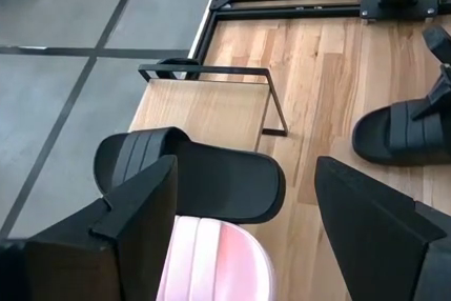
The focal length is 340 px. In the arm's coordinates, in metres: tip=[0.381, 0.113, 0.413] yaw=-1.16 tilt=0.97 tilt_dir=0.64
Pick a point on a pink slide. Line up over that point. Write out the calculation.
Pink slide: pixel (218, 269)
Where the gripper would land: (335, 298)
Gap right in the image ≈ -0.095 m
Gap up in the image ≈ 0.011 m
Image right, in the arm's axes = (cos(yaw), sin(yaw)) = (cos(-1.16), sin(-1.16)) = (0.399, -0.917)
Image up, in the arm's axes = (-sin(yaw), cos(yaw)) = (0.917, 0.399)
Move = gap right * image right + gap up * image up = -0.095 * (0.399, -0.917) + 0.011 * (0.917, 0.399) = (-0.028, 0.092) m
Target = tip + move = (0.381, 0.113) + (-0.028, 0.092) = (0.353, 0.205) m
Distance to move = sqrt((-0.028)^2 + 0.092^2) = 0.096 m
Lined up to begin with (within 0.02 m)? 0.096 >= 0.02, so no
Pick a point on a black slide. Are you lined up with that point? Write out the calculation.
Black slide: pixel (230, 179)
Where the gripper would land: (335, 298)
Gap right in the image ≈ -0.085 m
Gap up in the image ≈ 0.107 m
Image right, in the arm's axes = (cos(yaw), sin(yaw)) = (cos(-1.16), sin(-1.16)) = (0.399, -0.917)
Image up, in the arm's axes = (-sin(yaw), cos(yaw)) = (0.917, 0.399)
Move = gap right * image right + gap up * image up = -0.085 * (0.399, -0.917) + 0.107 * (0.917, 0.399) = (0.064, 0.121) m
Target = tip + move = (0.381, 0.113) + (0.064, 0.121) = (0.445, 0.234) m
Distance to move = sqrt(0.064^2 + 0.121^2) = 0.137 m
Lined up (within 0.02 m)? 0.137 >= 0.02, so no
